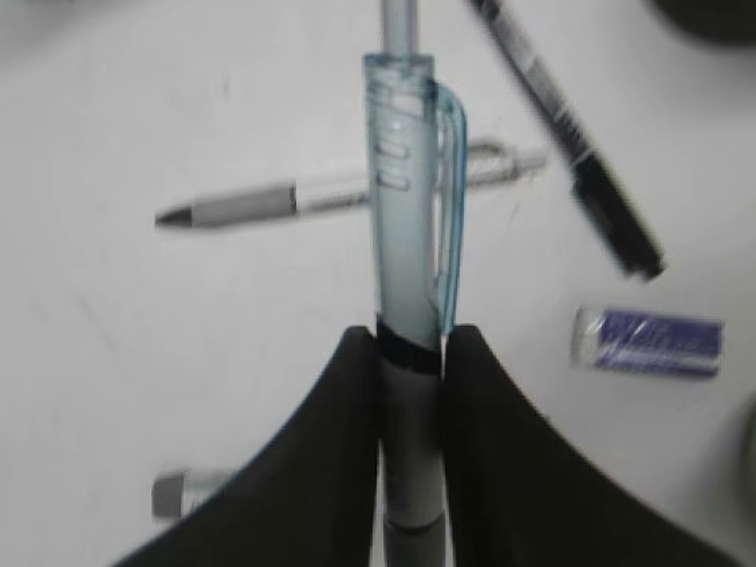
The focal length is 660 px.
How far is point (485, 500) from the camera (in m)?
0.073
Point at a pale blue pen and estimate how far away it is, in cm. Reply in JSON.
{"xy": [418, 254], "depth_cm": 10.6}
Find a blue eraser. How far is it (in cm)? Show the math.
Location: (614, 339)
Opposite edges: (575, 335), (721, 348)
Span in pixels = √((721 − 575)² + (348 − 335)²) = 147 px
Physical span ≈ 5.0 cm
Depth = focal length × physical span ÷ span in pixels = 660 × 5.0 ÷ 147 = 22.4 cm
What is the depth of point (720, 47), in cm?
23.5
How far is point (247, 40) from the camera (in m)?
0.245
